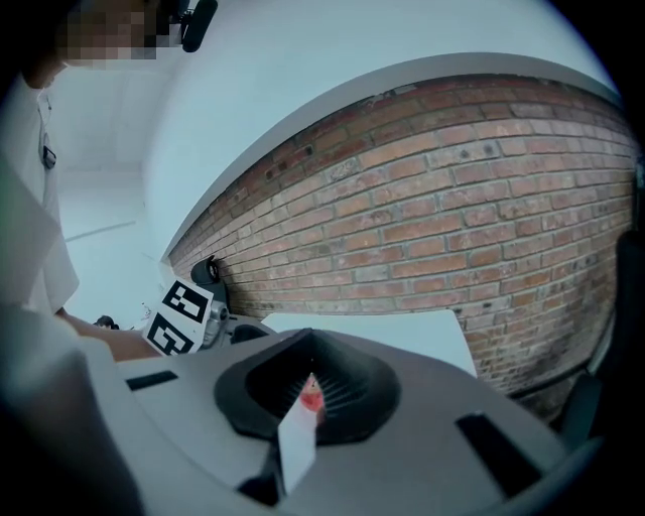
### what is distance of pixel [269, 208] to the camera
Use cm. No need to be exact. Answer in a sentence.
Looking through the camera, pixel [269, 208] is about 58 cm away.

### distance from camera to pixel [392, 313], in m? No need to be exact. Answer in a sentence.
Seen from the camera, pixel [392, 313] lies at a depth of 0.47 m.

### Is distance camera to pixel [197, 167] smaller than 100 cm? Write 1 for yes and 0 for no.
1

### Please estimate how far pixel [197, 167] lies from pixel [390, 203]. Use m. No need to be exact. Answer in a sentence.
The 3D distance between pixel [197, 167] and pixel [390, 203] comes to 0.82 m.

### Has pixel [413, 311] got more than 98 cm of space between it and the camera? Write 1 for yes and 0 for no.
0

